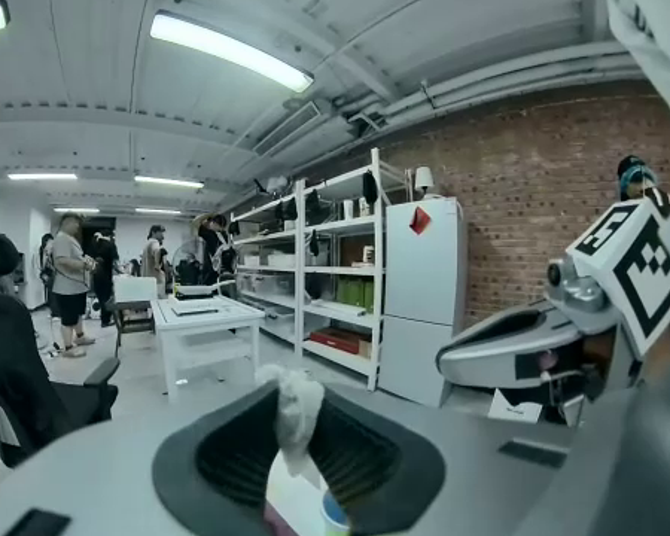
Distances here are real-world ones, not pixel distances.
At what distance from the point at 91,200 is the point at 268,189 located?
4683 mm

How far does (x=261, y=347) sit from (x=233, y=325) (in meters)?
1.613

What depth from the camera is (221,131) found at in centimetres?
250.4

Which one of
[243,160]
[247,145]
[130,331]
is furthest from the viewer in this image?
[243,160]

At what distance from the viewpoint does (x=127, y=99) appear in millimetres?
1414

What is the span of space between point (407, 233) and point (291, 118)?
67.70 inches

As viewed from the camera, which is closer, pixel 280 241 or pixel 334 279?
pixel 334 279

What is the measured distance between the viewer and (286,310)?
8.943 feet

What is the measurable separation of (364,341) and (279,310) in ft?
3.850

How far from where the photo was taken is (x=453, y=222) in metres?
1.431

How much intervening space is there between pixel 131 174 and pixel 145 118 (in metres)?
2.034

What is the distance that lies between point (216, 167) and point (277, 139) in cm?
188.2

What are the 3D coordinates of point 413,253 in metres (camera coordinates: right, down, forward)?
(0.563, -0.101, 1.618)

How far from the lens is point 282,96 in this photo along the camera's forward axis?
203.3cm

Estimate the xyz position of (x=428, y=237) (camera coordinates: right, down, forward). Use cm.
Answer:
(64.9, -21.0, 154.8)

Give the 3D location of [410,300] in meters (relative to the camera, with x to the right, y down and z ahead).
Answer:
(0.553, 0.231, 1.641)

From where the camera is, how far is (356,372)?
2116 millimetres

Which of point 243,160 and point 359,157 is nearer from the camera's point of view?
point 359,157

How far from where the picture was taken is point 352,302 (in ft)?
7.414

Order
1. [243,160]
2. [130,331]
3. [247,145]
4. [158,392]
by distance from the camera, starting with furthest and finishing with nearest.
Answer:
1. [243,160]
2. [247,145]
3. [130,331]
4. [158,392]

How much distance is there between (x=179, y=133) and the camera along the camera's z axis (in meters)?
2.105

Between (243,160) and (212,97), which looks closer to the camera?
(212,97)

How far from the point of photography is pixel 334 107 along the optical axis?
2.176m
